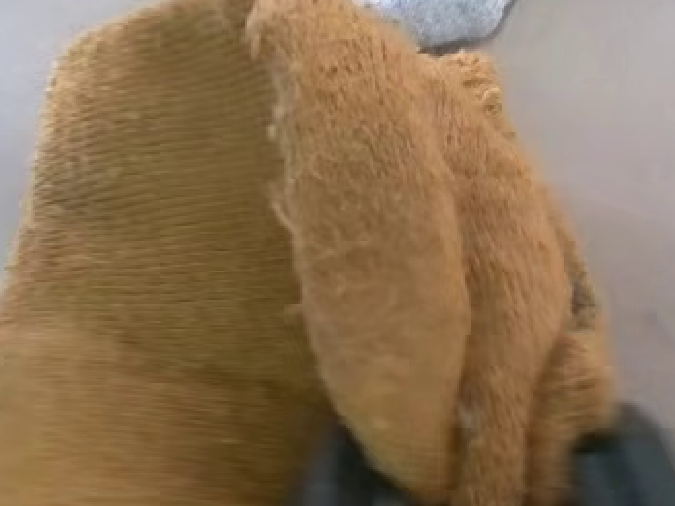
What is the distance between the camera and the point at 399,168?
0.237 ft

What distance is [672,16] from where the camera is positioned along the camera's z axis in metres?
0.14

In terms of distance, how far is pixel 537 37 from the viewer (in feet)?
0.46

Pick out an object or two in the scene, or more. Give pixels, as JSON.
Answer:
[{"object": "mustard-yellow sock", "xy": [275, 316]}]

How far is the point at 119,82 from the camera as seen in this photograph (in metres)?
0.11

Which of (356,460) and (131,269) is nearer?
(356,460)

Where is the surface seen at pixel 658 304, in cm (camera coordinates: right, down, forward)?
(4.7, 0.7, 10.9)

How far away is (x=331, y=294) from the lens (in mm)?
72

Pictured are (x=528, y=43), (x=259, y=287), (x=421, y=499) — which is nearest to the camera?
(x=421, y=499)

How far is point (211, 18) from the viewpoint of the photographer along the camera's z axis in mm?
98

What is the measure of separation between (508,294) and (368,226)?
0.02 m

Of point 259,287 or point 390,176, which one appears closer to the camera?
point 390,176

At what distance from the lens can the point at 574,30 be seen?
138mm

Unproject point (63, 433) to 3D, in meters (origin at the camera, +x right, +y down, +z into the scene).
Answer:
(-0.032, 0.021, 0.089)

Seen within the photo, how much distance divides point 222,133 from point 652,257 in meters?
0.07

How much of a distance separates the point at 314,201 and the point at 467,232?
1.7 cm

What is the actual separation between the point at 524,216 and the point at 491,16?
0.07 metres

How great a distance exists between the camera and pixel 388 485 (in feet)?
0.22
